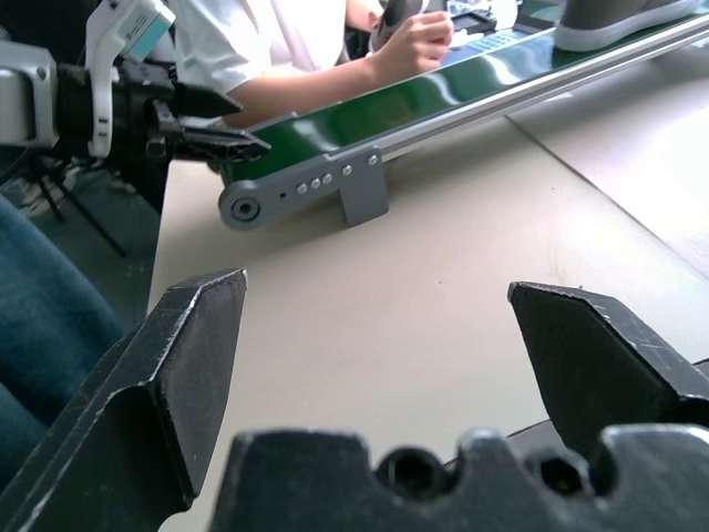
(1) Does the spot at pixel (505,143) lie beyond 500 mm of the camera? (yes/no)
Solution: No
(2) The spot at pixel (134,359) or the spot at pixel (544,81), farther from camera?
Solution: The spot at pixel (544,81)
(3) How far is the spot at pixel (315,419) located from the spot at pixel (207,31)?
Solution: 539 mm
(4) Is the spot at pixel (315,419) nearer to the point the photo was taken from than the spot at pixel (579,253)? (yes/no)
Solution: Yes
